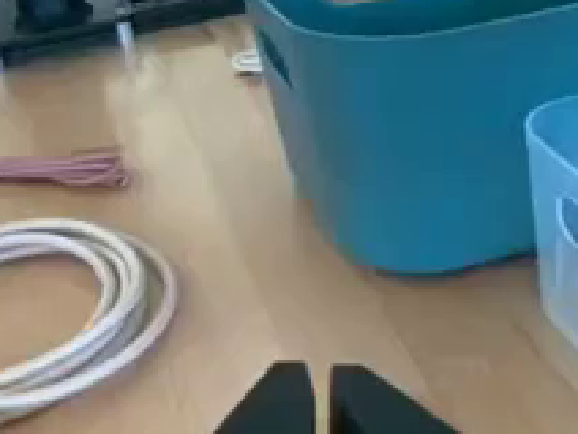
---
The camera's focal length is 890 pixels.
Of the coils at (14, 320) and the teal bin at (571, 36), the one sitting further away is the coils.
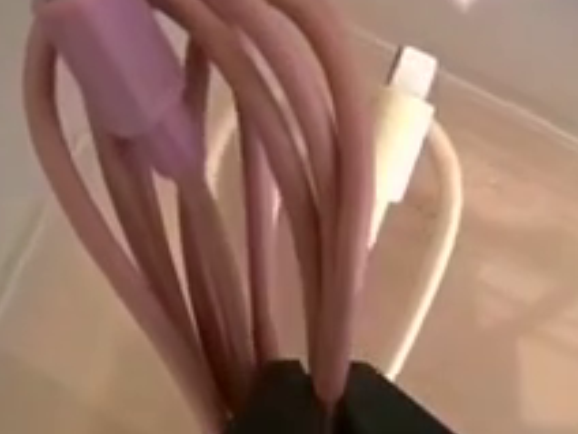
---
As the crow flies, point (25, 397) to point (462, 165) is eight centimetres.
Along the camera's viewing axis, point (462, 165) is fourteen centimetres out.
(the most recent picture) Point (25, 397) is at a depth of fifteen centimetres.
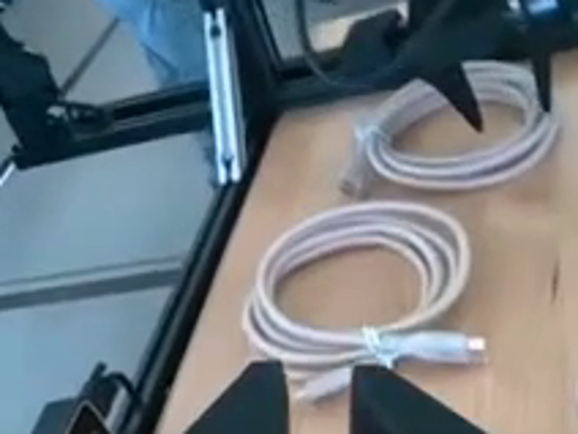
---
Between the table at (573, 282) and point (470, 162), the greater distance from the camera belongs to point (470, 162).
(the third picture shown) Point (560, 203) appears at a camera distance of fifty-seven centimetres.
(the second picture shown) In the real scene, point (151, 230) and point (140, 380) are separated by five centimetres, point to point.
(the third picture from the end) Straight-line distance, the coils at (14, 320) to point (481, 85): twenty-three centimetres.
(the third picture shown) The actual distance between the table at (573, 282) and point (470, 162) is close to fifteen centimetres.
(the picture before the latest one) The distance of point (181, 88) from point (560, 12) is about seven centimetres.
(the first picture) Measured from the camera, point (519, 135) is thirty-six centimetres away.
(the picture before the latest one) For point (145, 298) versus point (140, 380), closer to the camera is point (145, 298).
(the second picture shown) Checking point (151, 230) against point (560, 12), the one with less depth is point (151, 230).
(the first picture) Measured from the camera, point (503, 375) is thirty-four centimetres away.
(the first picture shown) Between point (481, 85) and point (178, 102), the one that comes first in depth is point (481, 85).
